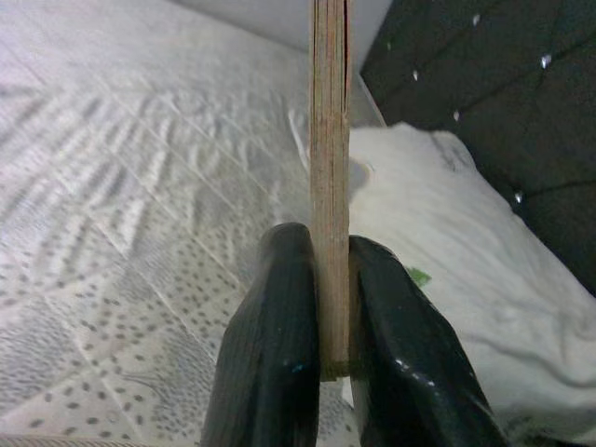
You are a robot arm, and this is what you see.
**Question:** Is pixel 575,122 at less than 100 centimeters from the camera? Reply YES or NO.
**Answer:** YES

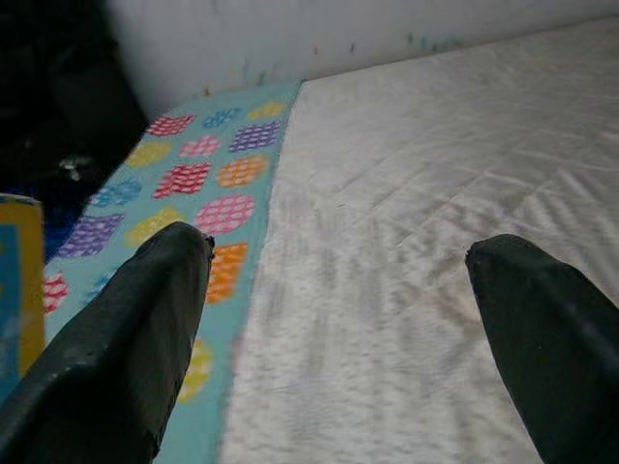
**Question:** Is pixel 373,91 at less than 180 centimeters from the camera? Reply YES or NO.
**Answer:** YES

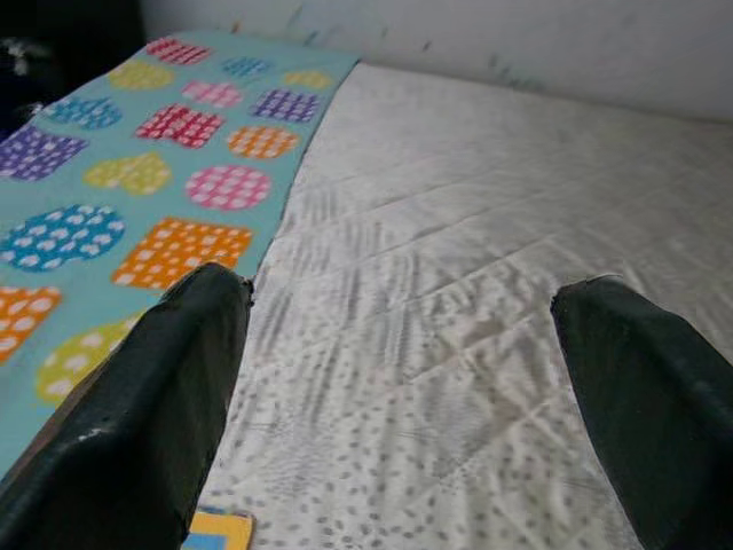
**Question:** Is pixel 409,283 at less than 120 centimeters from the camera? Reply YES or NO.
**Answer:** YES

